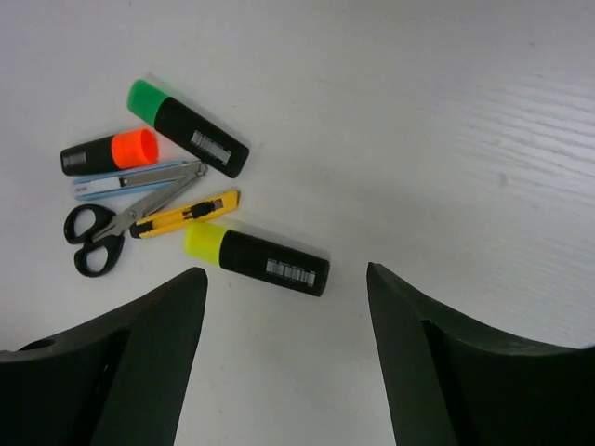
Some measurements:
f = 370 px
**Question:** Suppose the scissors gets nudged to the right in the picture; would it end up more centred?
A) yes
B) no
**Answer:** A

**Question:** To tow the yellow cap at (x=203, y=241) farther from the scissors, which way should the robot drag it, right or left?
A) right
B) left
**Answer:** A

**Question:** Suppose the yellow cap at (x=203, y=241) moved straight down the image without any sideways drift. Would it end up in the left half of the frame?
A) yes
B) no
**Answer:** A

